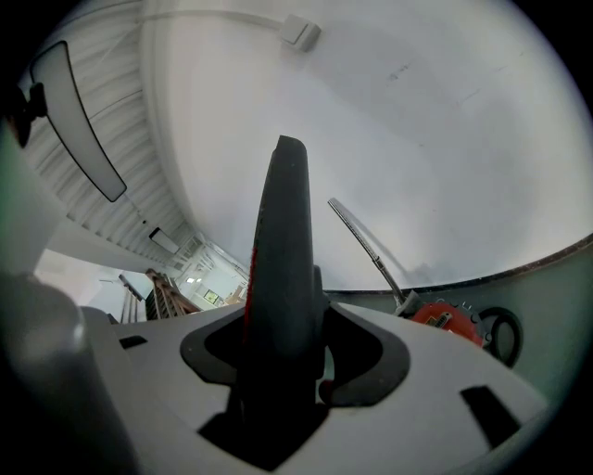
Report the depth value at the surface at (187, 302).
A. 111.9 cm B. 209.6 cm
B. 209.6 cm
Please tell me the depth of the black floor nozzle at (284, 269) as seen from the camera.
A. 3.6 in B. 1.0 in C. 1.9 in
A. 3.6 in
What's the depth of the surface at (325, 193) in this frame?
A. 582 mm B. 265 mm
A. 582 mm
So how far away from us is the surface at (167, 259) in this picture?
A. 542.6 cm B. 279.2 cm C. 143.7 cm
B. 279.2 cm
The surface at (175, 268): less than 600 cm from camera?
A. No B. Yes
B. Yes
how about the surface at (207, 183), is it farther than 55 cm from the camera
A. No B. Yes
B. Yes
